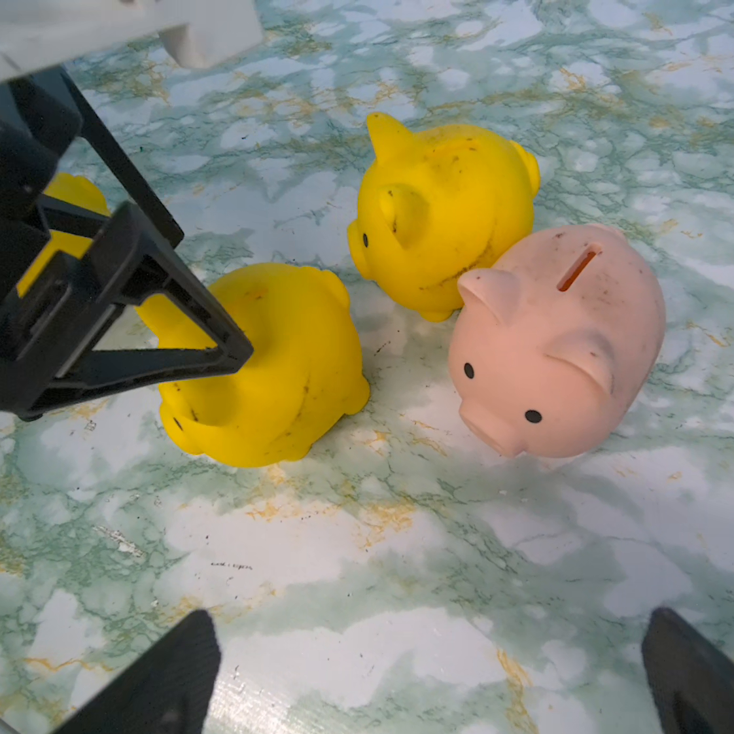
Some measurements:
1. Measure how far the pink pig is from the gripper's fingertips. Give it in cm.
13.0
